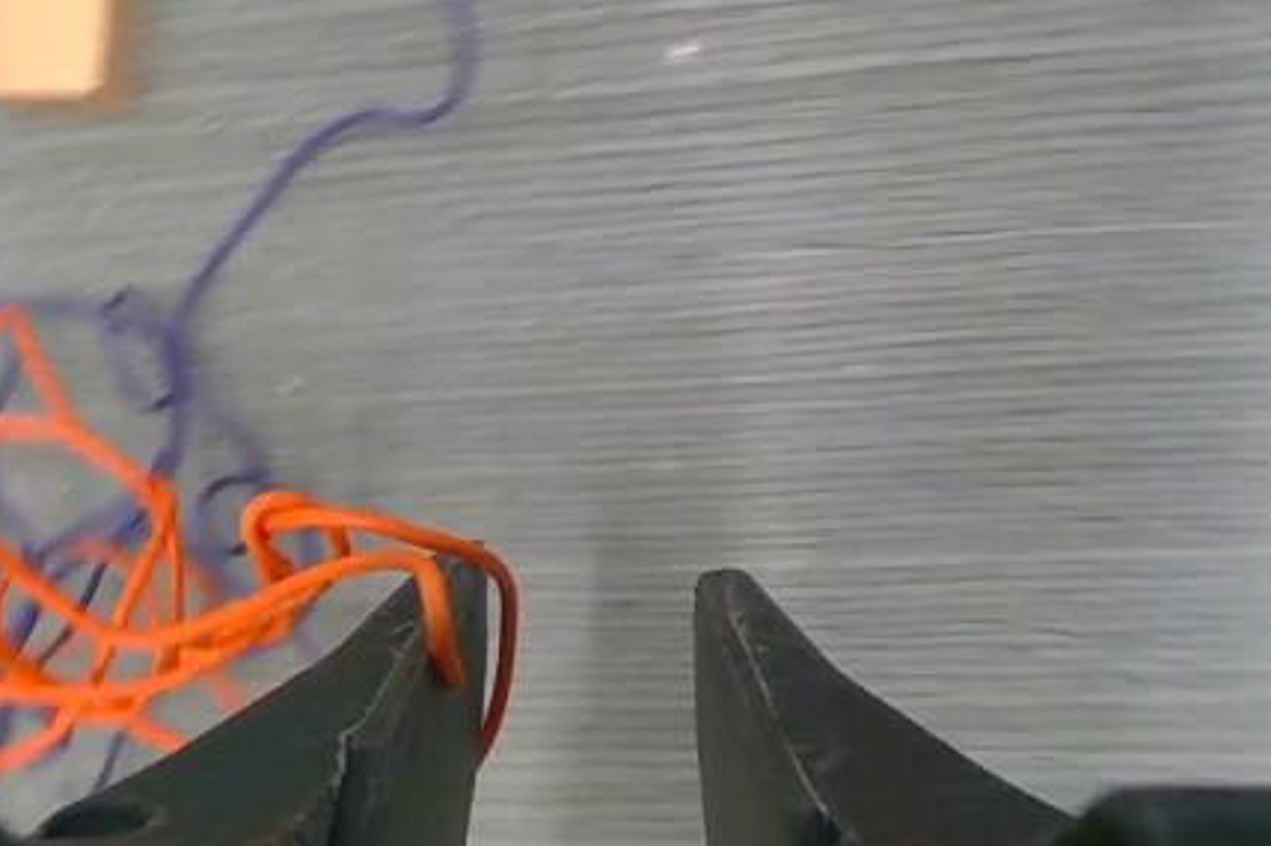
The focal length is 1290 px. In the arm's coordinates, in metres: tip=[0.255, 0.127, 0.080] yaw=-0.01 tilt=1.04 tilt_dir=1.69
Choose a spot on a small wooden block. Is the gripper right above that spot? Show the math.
Small wooden block: at (54, 37)
Going straight down, the gripper lands at: (680, 607)
Offset right in the picture ≈ -0.113 m
Offset up in the picture ≈ 0.104 m
Picture right, in the arm's axes = (cos(yaw), sin(yaw)) = (cos(-0.01), sin(-0.01)) = (1.000, -0.010)
Picture up, in the arm's axes = (-sin(yaw), cos(yaw)) = (0.010, 1.000)
Move = offset right × picture right + offset up × picture up = -0.113 × (1.000, -0.010) + 0.104 × (0.010, 1.000) = (-0.112, 0.105) m
New position = tip + move = (0.255, 0.127) + (-0.112, 0.105) = (0.143, 0.232) m
Distance to move = √((-0.112)² + 0.105²) = 0.154 m
Lined up (within 0.02 m)? 0.154 ≥ 0.02, so no
